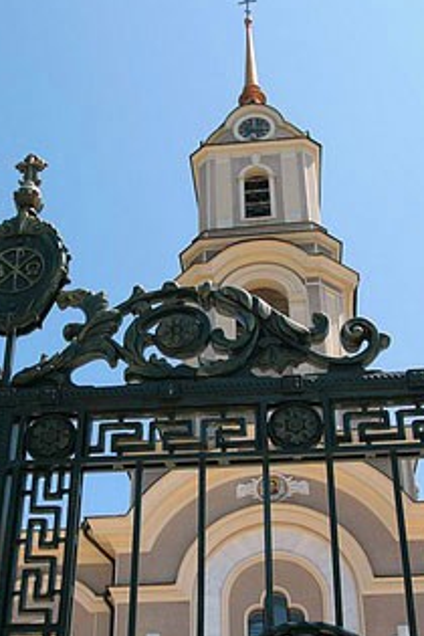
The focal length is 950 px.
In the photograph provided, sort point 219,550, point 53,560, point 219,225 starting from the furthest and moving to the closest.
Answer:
point 219,225 → point 219,550 → point 53,560

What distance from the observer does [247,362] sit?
15.8 feet

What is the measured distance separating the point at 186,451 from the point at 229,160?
64.8ft

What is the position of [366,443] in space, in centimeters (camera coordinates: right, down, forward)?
(75, 61, 461)

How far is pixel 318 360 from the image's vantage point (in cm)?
482

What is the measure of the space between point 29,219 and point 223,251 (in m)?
16.5

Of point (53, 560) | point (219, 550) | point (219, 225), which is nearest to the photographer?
point (53, 560)

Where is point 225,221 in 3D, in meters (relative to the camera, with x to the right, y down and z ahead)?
(0.30, -2.29, 23.05)

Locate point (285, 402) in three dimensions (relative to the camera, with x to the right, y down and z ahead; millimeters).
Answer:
(365, 421, 4705)

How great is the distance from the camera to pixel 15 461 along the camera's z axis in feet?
15.3

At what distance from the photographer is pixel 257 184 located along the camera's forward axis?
2382 cm

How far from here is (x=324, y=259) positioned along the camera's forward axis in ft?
70.7

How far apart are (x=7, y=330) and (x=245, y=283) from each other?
16456 millimetres

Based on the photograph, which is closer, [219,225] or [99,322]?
[99,322]

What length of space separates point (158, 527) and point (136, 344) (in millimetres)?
13866

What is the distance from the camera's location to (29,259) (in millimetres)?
5254

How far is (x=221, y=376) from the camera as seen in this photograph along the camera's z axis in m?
4.79

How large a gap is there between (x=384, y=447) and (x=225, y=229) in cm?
1827

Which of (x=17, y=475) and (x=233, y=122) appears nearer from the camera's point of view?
(x=17, y=475)

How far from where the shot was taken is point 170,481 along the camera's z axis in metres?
18.4

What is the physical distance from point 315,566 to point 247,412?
504 inches

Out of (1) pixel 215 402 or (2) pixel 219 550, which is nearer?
(1) pixel 215 402

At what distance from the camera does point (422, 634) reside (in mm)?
16774
